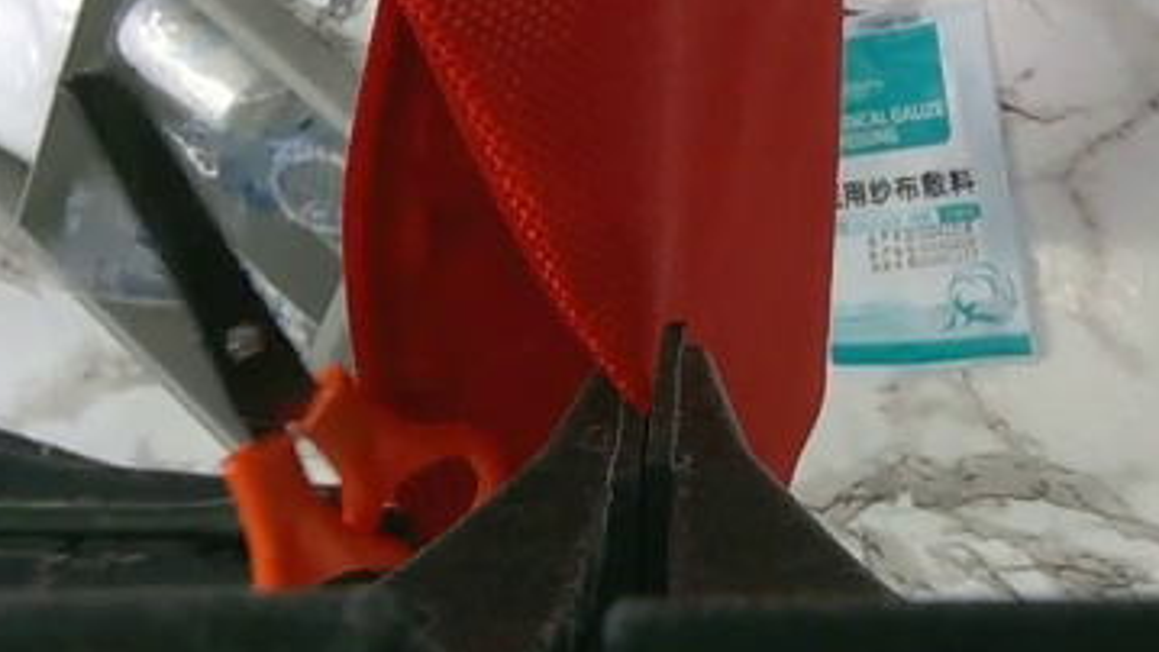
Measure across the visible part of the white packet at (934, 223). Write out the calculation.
Physical size ≈ 9.6 cm
Opposite edges: (934, 11), (934, 363)
Size in the image = 363 - 11 = 352 px
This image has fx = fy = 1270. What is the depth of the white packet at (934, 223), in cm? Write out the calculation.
Distance = focal length × physical size / size in the image = 1270 × 9.6 / 352 = 34.6 cm
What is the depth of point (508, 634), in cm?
6.9
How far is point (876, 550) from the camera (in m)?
0.378
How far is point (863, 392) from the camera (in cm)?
36.9
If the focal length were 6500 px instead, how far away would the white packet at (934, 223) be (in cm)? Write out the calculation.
Distance = focal length × physical size / size in the image = 6500 × 9.6 / 352 = 177.3 cm
